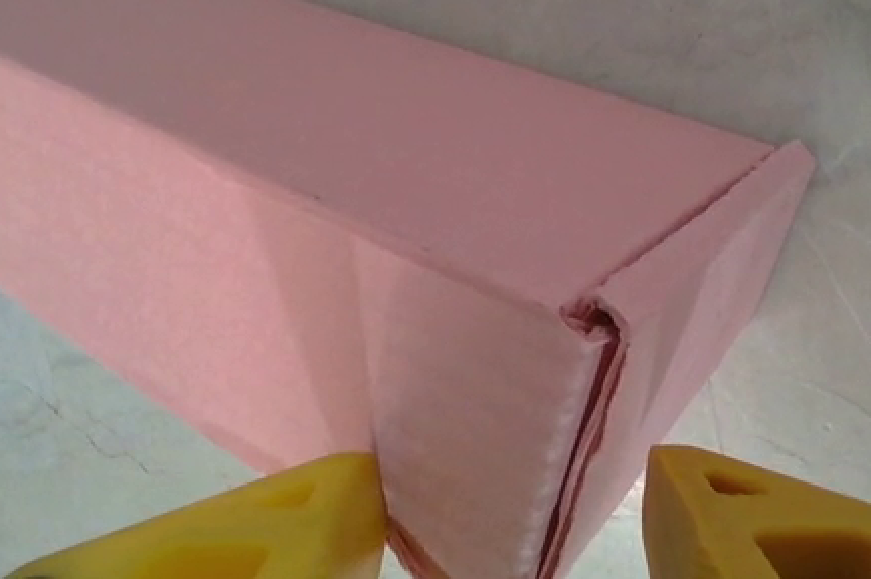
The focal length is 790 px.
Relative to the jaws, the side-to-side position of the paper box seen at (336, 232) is 1.9cm to the left.
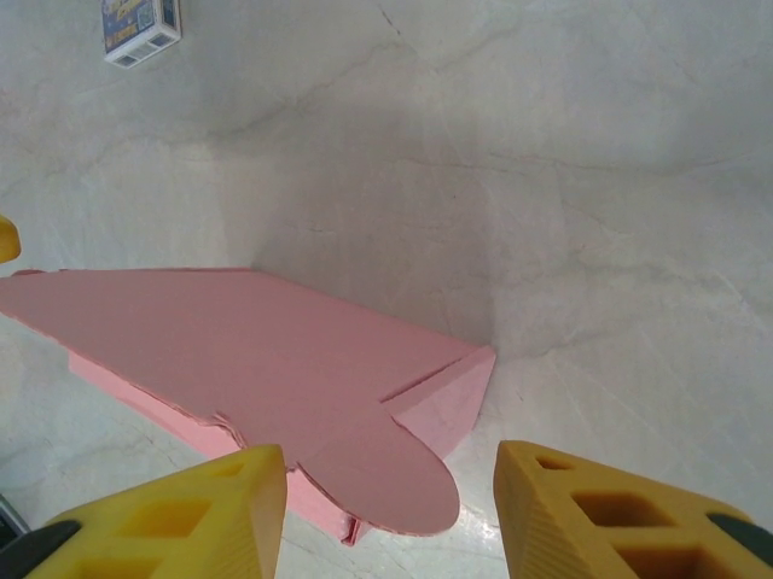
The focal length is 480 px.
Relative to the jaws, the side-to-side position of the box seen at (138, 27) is 16.3cm to the left.
